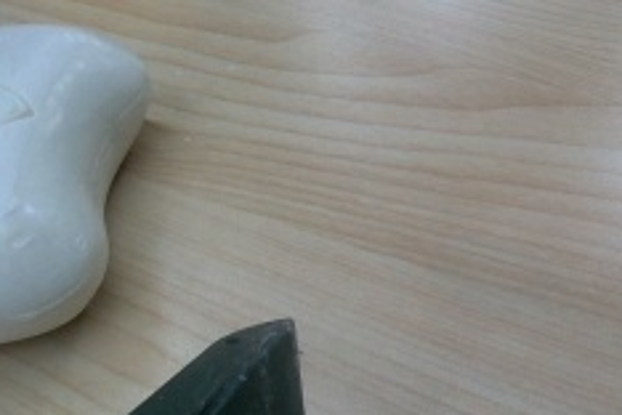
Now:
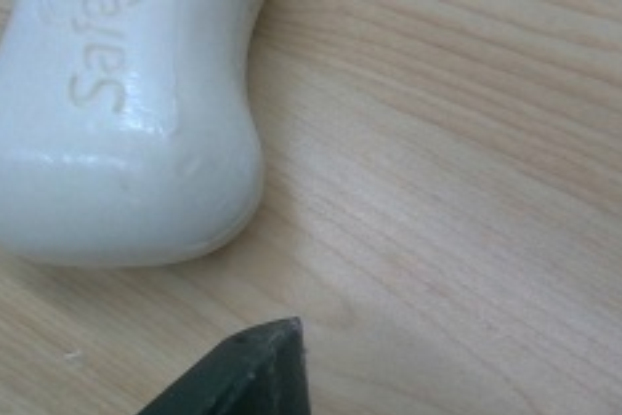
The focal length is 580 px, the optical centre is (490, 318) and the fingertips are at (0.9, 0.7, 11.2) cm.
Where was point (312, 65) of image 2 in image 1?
[175, 187]
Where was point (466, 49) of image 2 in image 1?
[312, 163]
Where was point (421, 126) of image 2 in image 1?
[268, 221]
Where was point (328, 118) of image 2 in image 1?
[184, 223]
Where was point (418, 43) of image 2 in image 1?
[270, 163]
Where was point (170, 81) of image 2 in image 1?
[12, 176]
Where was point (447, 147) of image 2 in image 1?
[292, 235]
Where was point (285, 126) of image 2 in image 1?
[144, 233]
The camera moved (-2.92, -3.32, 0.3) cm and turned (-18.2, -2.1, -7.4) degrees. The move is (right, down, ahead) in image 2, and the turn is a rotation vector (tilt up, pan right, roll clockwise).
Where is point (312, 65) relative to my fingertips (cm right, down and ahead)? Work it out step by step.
Same point in image 1: (175, 187)
Lens distortion: small
Corrected for the turn = (175, 187) rotated by (18.2, 2.1, 7.4) degrees = (193, -70)
Disparity in y = -70 - 65 = -135 px
Pixels from centre = -70 - 318 = -388 px
Depth = (focal length * move down - pixels from centre * move ahead) / disparity = (580 * (-3.32) - (-388) * 0.3) / (-135) = (-1925.6 - (-116.4)) / (-135) = -1809.2 / (-135) = 13.4 cm
Right of the camera = (x - centre x) * depth / focal length = (312 - 490) * 13.4 / 580 = -4.1 cm
Down from the camera = (y - centre y) * depth / focal length = (65 - 318) * 13.4 / 580 = -5.8 cm
Offset = (right, down, depth) - fingertips = (-4.1, -5.8, 13.4) - (0.9, 0.7, 11.2) = (-5.0, -6.5, 2.2) cm
Is that point where the fingertips would close? no
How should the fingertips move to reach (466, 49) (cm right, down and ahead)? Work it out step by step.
Same point in image 1: (312, 163)
Lens distortion: small
Corrected for the turn = (312, 163) rotated by (18.2, 2.1, 7.4) degrees = (346, -83)
Disparity in y = -83 - 49 = -132 px
Pixels from centre = -83 - 318 = -401 px
Depth = (focal length * move down - pixels from centre * move ahead) / disparity = (580 * (-3.32) - (-401) * 0.3) / (-132) = (-1925.6 - (-120.3)) / (-132) = -1805.3 / (-132) = 13.7 cm
Right of the camera = (x - centre x) * depth / focal length = (466 - 490) * 13.7 / 580 = -0.6 cm
Down from the camera = (y - centre y) * depth / focal length = (49 - 318) * 13.7 / 580 = -6.4 cm
Offset = (right, down, depth) - fingertips = (-0.6, -6.4, 13.7) - (0.9, 0.7, 11.2) = (-1.5, -7.1, 2.5) cm
Is that point where the fingertips would close? no
